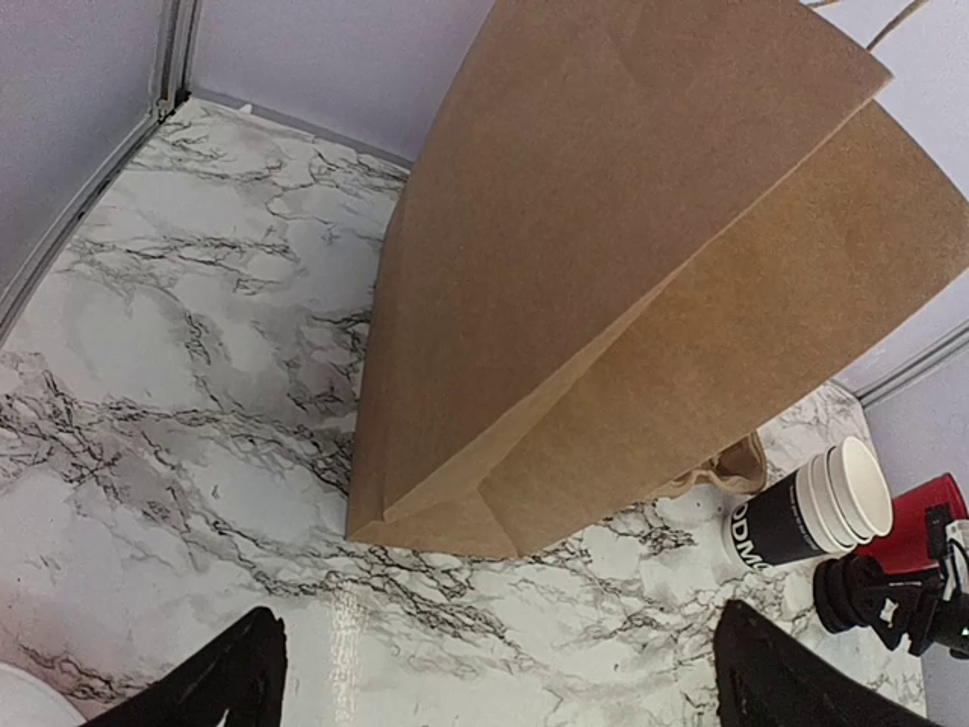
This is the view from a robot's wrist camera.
* **horizontal and vertical TCP correction for the brown paper bag at (641, 249):** Right: 3.5 centimeters / up: 6.5 centimeters
* **the brown paper bag at (641, 249) forward offset from the gripper tips along the tool axis:** 6.0 centimeters
